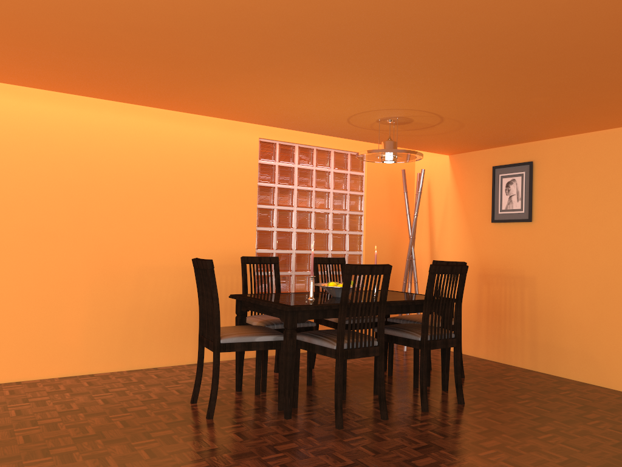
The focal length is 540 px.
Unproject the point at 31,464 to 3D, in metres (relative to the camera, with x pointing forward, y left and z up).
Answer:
(2.11, 1.10, -0.90)

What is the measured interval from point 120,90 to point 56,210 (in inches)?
37.8

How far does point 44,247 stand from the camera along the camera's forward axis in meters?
3.39

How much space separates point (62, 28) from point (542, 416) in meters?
2.96

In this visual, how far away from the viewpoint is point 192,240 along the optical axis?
154 inches

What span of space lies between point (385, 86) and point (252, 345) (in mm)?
1511

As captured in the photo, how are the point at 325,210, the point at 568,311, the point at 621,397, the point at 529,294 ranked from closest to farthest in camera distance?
the point at 621,397 → the point at 568,311 → the point at 529,294 → the point at 325,210

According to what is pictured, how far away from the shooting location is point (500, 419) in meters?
2.82

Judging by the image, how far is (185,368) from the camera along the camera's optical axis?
3766mm

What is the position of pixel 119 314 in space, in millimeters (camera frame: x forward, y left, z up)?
(3640, 1295, -544)

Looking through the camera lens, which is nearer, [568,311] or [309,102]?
[309,102]

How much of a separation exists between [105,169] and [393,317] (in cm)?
219

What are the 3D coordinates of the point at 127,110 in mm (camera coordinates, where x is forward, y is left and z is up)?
(3673, 1253, 834)

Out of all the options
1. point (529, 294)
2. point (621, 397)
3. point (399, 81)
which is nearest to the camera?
point (399, 81)

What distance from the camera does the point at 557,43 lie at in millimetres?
2139

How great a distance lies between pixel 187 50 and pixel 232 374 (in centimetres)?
217

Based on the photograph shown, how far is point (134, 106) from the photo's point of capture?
370cm

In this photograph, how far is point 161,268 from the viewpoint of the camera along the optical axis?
3.80 metres

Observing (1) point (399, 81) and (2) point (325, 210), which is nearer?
(1) point (399, 81)

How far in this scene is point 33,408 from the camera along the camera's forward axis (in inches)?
110

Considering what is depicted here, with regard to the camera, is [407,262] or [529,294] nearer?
[529,294]

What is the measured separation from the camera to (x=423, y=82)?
269cm

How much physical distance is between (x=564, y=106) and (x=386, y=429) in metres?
2.04
